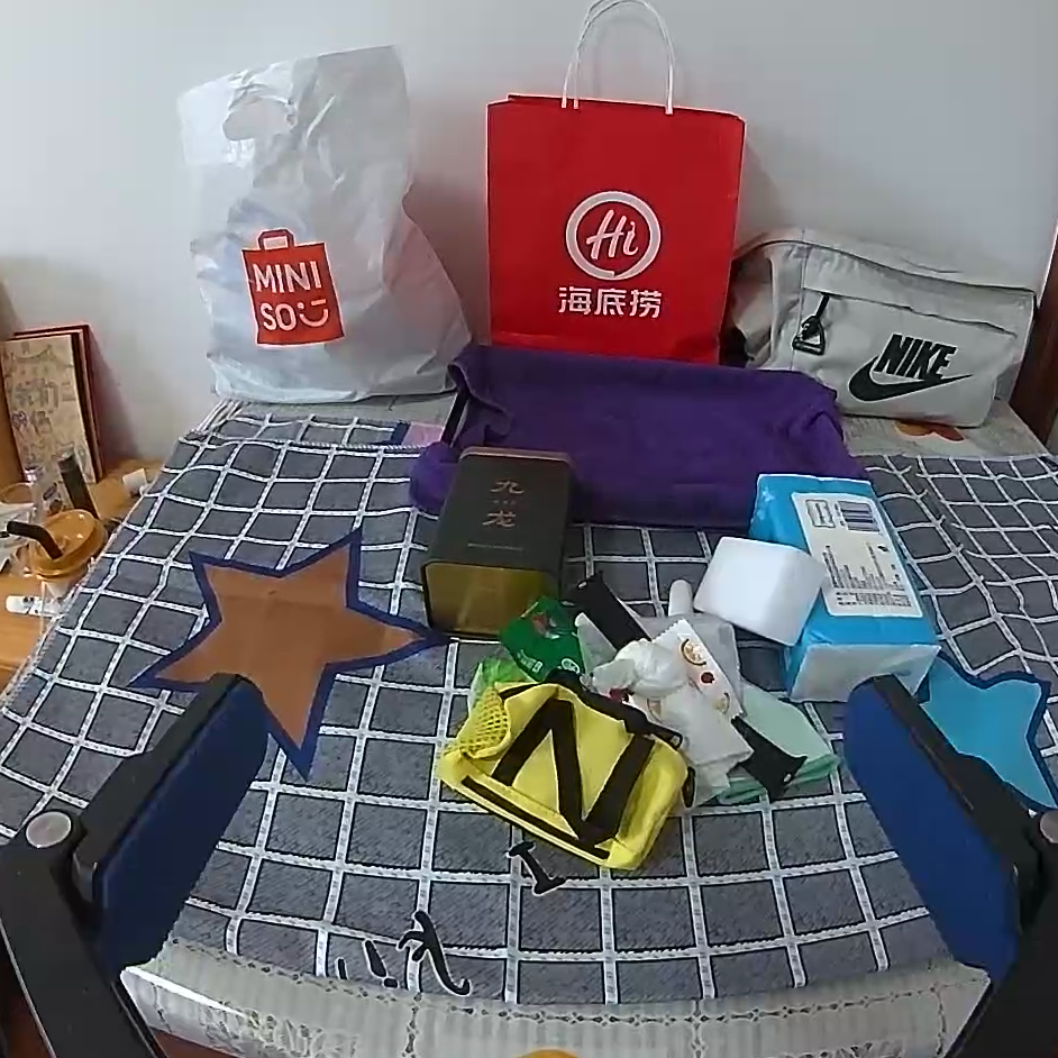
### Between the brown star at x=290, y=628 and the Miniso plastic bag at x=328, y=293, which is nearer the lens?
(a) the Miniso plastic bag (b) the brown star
b

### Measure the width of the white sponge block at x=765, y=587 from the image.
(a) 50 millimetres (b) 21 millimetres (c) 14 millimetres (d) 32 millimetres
a

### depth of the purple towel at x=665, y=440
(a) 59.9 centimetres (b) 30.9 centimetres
a

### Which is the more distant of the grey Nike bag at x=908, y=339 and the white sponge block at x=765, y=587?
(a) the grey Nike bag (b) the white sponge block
a

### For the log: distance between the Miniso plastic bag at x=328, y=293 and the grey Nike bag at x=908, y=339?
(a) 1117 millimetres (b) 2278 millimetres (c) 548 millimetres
c

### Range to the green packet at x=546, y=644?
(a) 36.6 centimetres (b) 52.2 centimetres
a

